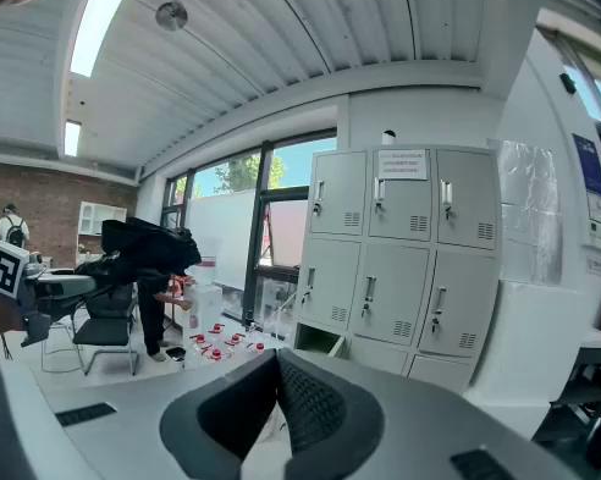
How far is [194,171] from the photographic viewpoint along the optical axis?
306.5cm

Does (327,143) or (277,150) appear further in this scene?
(277,150)

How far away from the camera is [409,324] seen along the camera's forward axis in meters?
0.732

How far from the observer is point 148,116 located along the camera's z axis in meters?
1.884

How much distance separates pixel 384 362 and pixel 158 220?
4.522 m

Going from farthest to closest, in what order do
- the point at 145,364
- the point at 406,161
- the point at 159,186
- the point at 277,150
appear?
the point at 159,186
the point at 277,150
the point at 145,364
the point at 406,161

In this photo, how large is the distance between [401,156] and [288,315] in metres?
1.759

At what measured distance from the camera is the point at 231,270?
2340 millimetres

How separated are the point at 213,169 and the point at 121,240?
3.129 metres

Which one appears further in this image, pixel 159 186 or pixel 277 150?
pixel 159 186

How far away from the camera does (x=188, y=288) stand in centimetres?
168.0

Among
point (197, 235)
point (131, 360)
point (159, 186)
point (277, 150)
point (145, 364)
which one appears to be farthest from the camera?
point (159, 186)

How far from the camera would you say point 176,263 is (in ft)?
0.946

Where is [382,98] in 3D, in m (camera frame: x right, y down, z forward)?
(0.753, -1.252, 1.396)

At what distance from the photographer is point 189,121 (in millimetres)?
2194

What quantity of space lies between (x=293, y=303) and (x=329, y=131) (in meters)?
1.934

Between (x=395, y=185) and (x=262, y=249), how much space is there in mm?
1696

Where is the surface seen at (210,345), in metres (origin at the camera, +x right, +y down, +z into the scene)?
(-0.755, 0.899, 1.315)

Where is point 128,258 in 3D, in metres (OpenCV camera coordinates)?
(-0.288, 0.026, 0.234)

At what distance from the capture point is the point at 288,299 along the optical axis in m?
1.923

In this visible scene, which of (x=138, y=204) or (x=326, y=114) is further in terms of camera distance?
(x=138, y=204)

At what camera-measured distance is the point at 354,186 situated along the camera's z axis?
930 mm

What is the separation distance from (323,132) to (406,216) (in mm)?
1609
